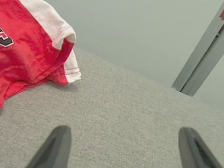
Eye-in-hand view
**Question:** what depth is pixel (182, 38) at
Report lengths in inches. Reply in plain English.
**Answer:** The estimated depth of pixel (182, 38) from the camera is 28.7in.

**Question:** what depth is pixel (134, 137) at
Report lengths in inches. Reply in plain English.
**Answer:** The estimated depth of pixel (134, 137) from the camera is 11.7in.

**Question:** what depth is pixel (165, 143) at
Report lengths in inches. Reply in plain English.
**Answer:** The estimated depth of pixel (165, 143) from the camera is 12.2in.

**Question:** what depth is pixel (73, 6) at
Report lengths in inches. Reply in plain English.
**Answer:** The estimated depth of pixel (73, 6) from the camera is 28.6in.

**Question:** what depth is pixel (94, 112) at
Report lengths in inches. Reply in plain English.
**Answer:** The estimated depth of pixel (94, 112) from the camera is 12.1in.

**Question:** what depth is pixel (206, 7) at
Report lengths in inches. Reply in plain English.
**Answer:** The estimated depth of pixel (206, 7) from the camera is 27.1in.

